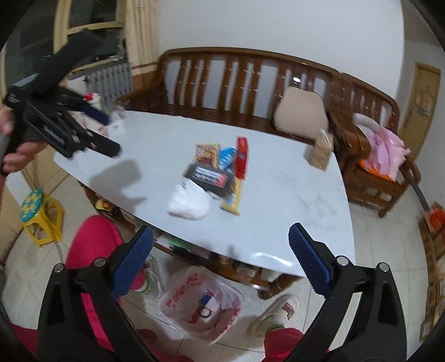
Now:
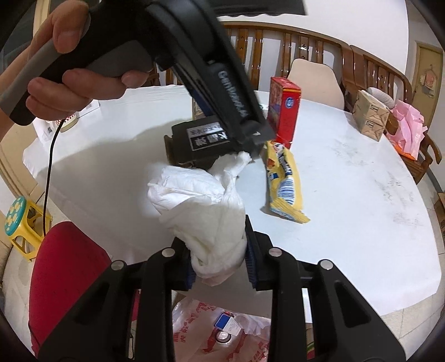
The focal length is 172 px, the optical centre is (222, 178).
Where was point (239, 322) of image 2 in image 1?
[217, 300]
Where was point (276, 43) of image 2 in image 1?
[272, 71]
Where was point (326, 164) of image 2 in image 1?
[265, 187]
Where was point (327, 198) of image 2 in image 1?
[256, 206]
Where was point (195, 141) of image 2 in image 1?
[196, 173]
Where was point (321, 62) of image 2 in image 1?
[312, 89]
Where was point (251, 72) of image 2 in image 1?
[248, 96]
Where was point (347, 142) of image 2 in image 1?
[291, 172]
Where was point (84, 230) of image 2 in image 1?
[132, 213]
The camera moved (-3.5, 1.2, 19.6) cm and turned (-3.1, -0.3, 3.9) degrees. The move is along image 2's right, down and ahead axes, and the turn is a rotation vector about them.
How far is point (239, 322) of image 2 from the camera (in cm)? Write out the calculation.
Same point in image 1: (217, 300)
Lens distortion: too large to triangulate
Depth ~ 37.8 cm
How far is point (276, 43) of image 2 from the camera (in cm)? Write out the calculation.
Same point in image 1: (272, 71)
Lens distortion: too large to triangulate
Depth ~ 93.4 cm
